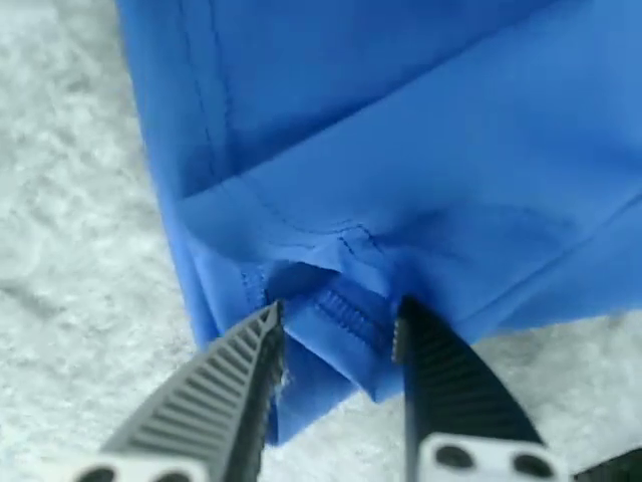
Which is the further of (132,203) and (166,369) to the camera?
(166,369)

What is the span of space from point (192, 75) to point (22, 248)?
70 mm

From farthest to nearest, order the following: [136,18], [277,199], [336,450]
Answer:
[336,450]
[277,199]
[136,18]

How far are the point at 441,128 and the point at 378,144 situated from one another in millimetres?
17

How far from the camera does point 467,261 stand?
0.13m

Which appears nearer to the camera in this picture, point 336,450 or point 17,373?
point 17,373

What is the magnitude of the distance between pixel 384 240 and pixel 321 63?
0.170ft

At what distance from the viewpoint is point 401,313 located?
4.86 inches

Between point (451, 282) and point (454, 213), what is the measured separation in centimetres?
2.0

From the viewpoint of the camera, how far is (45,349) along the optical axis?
0.15 meters

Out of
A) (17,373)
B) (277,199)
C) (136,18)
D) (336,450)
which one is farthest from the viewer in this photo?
(336,450)

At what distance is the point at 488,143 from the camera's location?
0.12 meters

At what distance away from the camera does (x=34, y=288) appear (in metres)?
0.13

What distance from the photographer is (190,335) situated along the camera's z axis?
154 millimetres

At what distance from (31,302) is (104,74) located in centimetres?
7.6

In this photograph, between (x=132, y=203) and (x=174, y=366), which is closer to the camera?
(x=132, y=203)

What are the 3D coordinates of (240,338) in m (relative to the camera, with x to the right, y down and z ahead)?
(-0.019, 0.023, 0.110)

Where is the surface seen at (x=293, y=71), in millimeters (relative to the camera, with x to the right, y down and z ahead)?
(-6, -40, 107)

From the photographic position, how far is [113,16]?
0.10m

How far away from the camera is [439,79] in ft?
0.36

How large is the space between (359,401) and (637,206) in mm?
121

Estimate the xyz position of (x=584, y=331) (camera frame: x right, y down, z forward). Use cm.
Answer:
(10.5, 3.5, 18.0)

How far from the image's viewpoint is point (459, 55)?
10.8 centimetres
